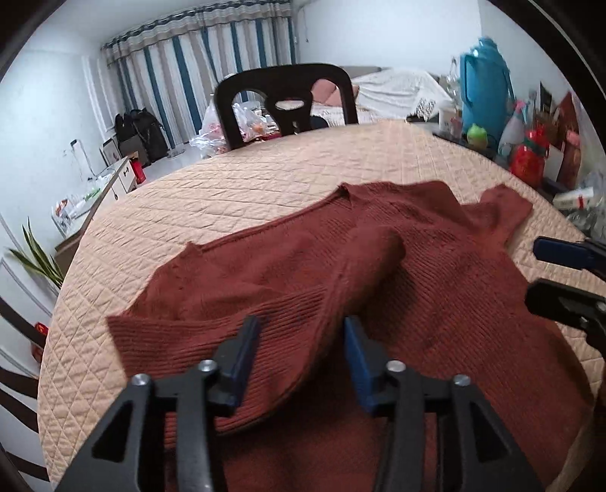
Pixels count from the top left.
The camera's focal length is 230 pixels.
Prompt: What's the camera's distance to the spot at column 355, row 84?
Response: Around 2.03 metres.

Prompt: What's the z-distance of the spot at column 144, row 141 from the camera?
Response: Around 2.61 metres.

Prompt: Estimate the true distance between the spot at column 352, row 69 and the spot at column 355, row 84.
Response: Around 0.32 metres.

Prompt: Measured from the camera, is the spot at column 456, row 179 farther than the spot at column 352, row 69?
Response: No.

